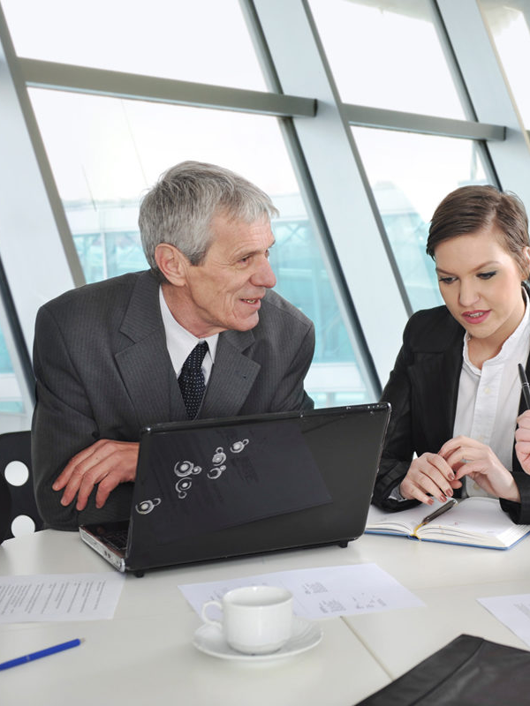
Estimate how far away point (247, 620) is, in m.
1.17
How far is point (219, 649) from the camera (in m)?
1.21
